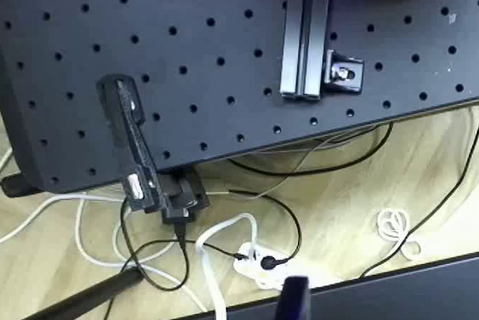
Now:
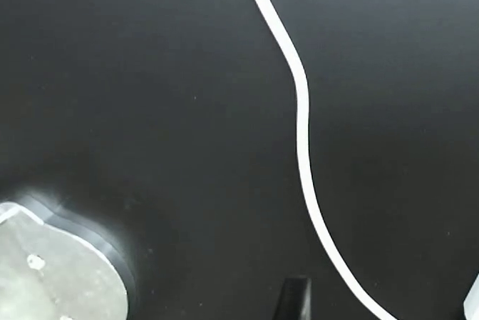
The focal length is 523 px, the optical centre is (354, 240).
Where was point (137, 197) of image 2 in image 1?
out of view
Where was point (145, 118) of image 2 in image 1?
out of view
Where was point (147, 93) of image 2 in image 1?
out of view
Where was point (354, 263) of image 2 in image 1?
out of view
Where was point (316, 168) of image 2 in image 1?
out of view
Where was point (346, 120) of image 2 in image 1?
out of view
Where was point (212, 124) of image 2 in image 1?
out of view
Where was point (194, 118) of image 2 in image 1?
out of view
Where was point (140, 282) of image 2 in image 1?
out of view
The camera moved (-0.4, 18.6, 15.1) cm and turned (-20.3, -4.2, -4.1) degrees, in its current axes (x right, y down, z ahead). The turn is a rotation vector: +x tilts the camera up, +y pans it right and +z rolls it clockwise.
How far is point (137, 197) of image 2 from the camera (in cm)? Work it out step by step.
Match in image 1: out of view, so can't triangulate
Estimated depth: about 46.5 cm
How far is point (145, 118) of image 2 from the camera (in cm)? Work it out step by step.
Match in image 1: out of view, so can't triangulate
Estimated depth: about 43.1 cm
